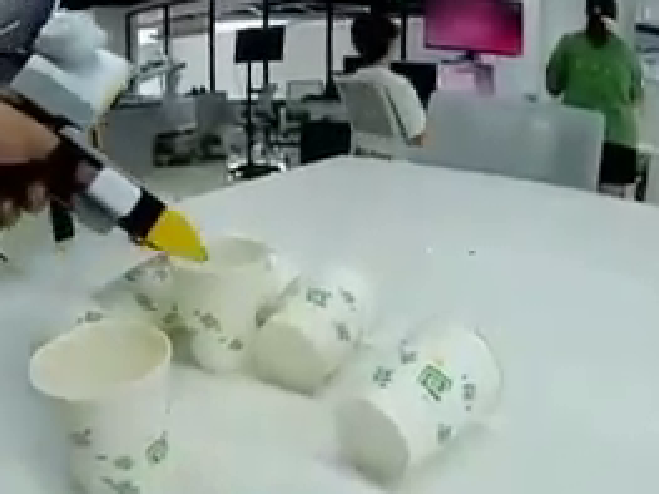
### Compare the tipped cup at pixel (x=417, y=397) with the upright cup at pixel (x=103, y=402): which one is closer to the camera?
the upright cup

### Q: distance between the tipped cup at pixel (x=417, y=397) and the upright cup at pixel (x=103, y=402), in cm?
around 15.1 centimetres

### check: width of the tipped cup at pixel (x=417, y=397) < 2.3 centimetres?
no

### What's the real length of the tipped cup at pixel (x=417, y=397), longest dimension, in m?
around 0.100 metres

